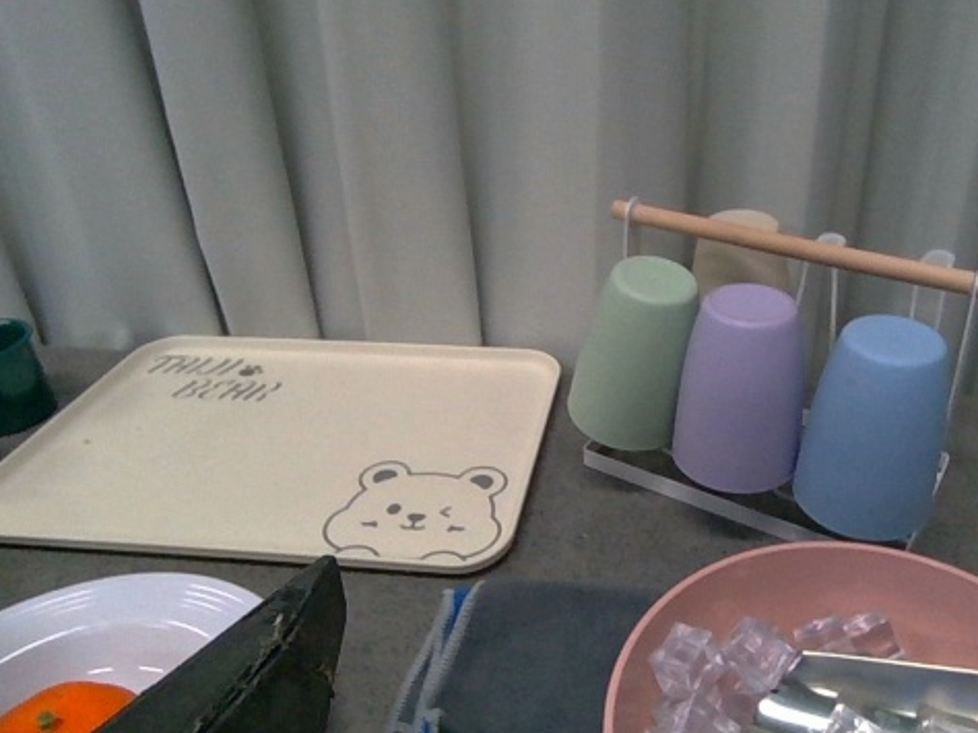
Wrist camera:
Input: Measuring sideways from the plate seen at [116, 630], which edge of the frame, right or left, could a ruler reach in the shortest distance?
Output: left
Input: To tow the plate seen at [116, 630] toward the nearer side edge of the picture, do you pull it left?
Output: yes
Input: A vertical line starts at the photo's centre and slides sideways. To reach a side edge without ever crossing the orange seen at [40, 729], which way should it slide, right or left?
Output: right
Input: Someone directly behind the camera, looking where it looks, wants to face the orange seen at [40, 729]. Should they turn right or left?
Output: left
